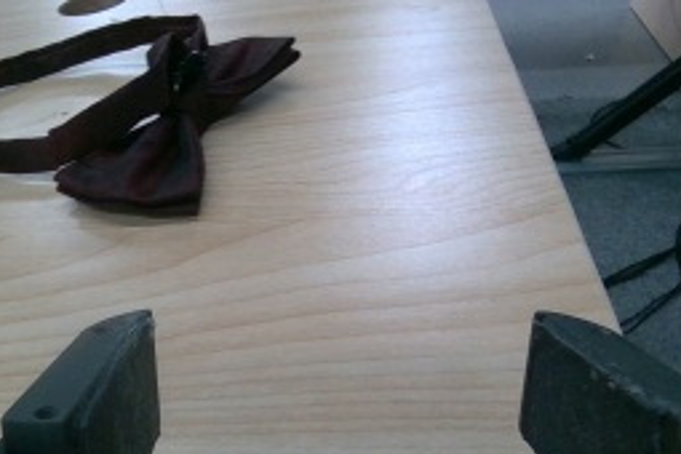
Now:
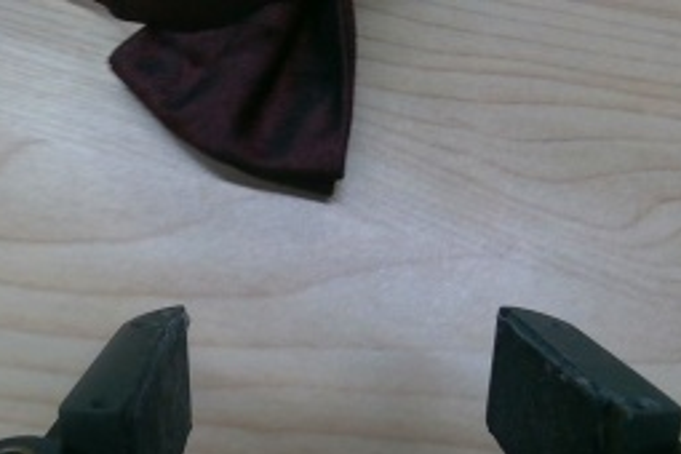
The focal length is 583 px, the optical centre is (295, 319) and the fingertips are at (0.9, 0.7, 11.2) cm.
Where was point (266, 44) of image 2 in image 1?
[148, 148]
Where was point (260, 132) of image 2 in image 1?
[145, 184]
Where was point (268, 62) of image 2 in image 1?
[150, 156]
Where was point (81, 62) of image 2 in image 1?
[42, 201]
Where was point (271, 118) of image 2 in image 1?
[151, 178]
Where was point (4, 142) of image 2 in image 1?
out of view
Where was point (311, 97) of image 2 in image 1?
[176, 162]
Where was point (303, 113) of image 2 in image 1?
[171, 169]
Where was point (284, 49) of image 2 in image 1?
[161, 151]
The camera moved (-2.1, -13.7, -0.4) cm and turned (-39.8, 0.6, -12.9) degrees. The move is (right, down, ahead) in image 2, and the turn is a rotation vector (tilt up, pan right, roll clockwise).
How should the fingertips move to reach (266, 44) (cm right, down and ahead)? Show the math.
Same point in image 1: (148, 148)
Lens distortion: small
Without the rotation = (148, 148) rotated by (39.8, -0.6, 12.9) degrees = (171, -620)
Parallax in y = -620 - 44 = -664 px
Pixels from centre = -620 - 319 = -939 px
Depth = (focal length × move down - pixels from centre × move ahead) / parallax = (583 × (-13.7) - (-939) × (-0.4)) / (-664) = (-7987.1 - 375.6) / (-664) = -8362.7 / (-664) = 12.6 cm
Right of the camera = (x - centre x) × depth / focal length = (266 - 295) × 12.6 / 583 = -0.6 cm
Down from the camera = (y - centre y) × depth / focal length = (44 - 319) × 12.6 / 583 = -5.9 cm
From the fingertips = (right, down, depth) - fingertips = (-0.6, -5.9, 12.6) - (0.9, 0.7, 11.2) = (-1.5, -6.6, 1.4) cm
If I closed now, would that point be between the fingertips? no
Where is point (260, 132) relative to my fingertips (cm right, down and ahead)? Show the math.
Same point in image 1: (145, 184)
Lens distortion: small
Without the rotation = (145, 184) rotated by (39.8, -0.6, 12.9) degrees = (162, -516)
Parallax in y = -516 - 132 = -648 px
Pixels from centre = -516 - 319 = -835 px
Depth = (focal length × move down - pixels from centre × move ahead) / parallax = (583 × (-13.7) - (-835) × (-0.4)) / (-648) = (-7987.1 - 334) / (-648) = -8321.1 / (-648) = 12.8 cm
Right of the camera = (x - centre x) × depth / focal length = (260 - 295) × 12.8 / 583 = -0.8 cm
Down from the camera = (y - centre y) × depth / focal length = (132 - 319) × 12.8 / 583 = -4.1 cm
From the fingertips = (right, down, depth) - fingertips = (-0.8, -4.1, 12.8) - (0.9, 0.7, 11.2) = (-1.7, -4.8, 1.6) cm
If I closed now, would that point be between the fingertips? no
